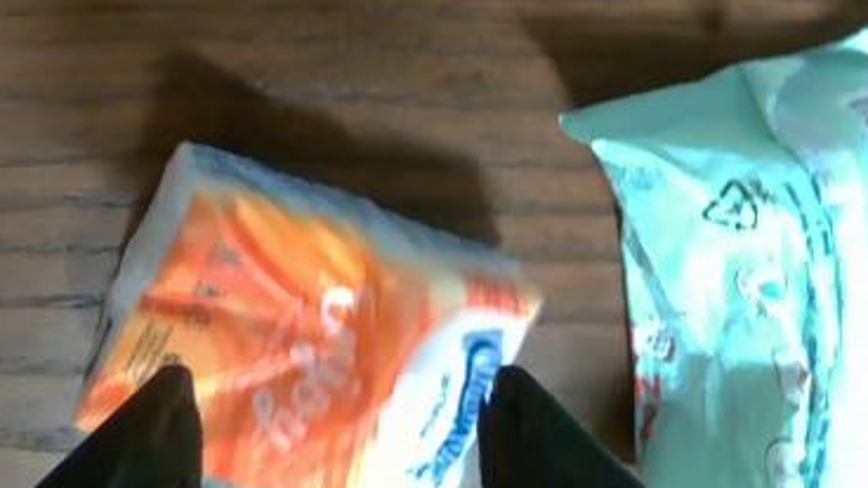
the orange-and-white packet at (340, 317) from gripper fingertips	1.4 inches
